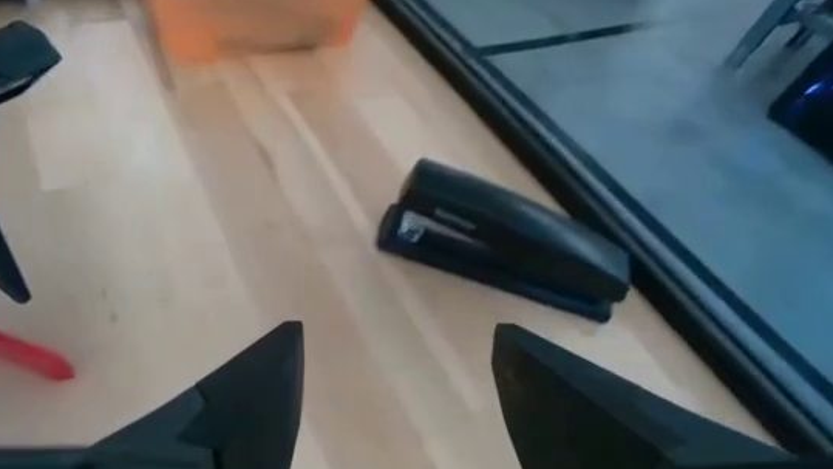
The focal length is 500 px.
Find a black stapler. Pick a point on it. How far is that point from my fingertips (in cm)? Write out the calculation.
Where the fingertips would meet: at (401, 353), depth: about 10.9 cm
Black stapler: at (462, 225), depth: about 29.5 cm
Forward = object depth - fingertip depth = 29.5 - 10.9 = 18.6 cm
Right of the fingertips: about 5.4 cm
Down from the fingertips: about -4.3 cm
Straight-line distance = sqrt(forward^2 + right^2 + down^2) = sqrt(18.6^2 + 5.4^2 + (-4.3)^2) = 19.8 cm
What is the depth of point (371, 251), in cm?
32.4
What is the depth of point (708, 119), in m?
2.20
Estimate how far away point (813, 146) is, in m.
2.18
